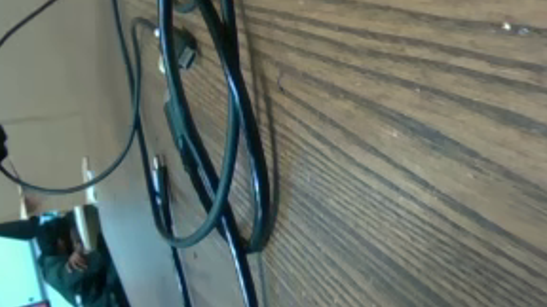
Judge whether the point at 382,249 lies more than 6 cm away from the camera.
Yep.
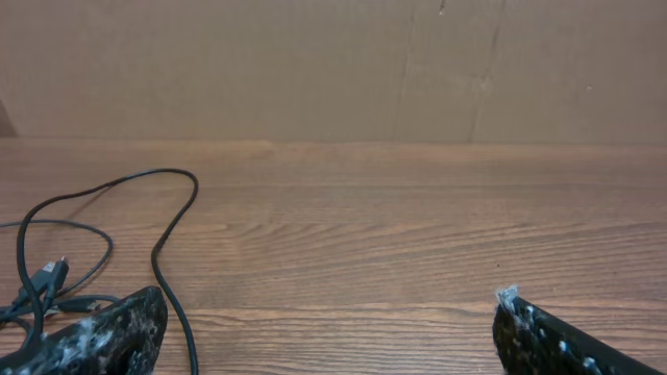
Judge whether the point at 550,100 lies more than 27 cm away from the camera.
Yep.
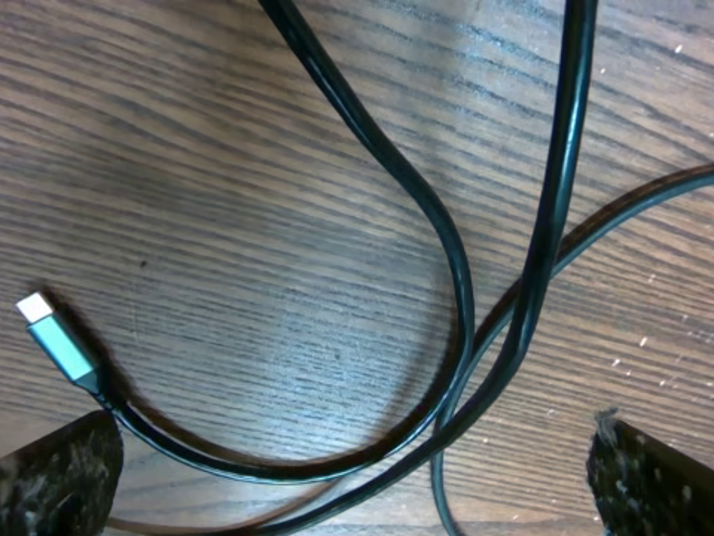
Judge whether the point at 446,244 lies more than 30 cm away from the camera.
Nope.
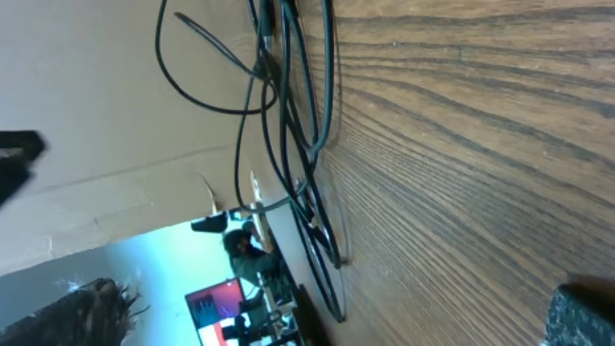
Judge whether the point at 111,241 lies more than 160 cm away from the camera.
Nope.
